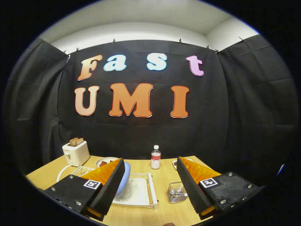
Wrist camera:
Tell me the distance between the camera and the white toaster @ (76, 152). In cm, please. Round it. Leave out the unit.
46
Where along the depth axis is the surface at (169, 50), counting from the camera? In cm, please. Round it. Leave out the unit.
81
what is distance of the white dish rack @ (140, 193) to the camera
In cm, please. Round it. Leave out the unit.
31
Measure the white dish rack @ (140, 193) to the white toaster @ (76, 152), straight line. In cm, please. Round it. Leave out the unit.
45
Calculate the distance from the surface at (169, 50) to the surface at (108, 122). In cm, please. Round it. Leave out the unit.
93
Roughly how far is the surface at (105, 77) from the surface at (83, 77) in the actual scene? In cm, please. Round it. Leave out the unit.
25
